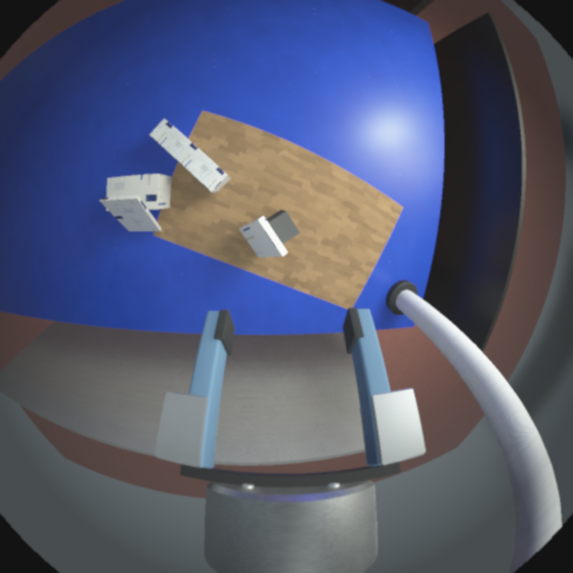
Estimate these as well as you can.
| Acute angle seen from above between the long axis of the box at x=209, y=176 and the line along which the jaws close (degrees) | 47° |
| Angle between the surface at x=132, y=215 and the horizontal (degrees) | 56° |
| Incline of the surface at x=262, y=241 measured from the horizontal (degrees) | 65° |
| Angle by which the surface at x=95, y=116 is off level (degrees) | 0° |
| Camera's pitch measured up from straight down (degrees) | 22° |
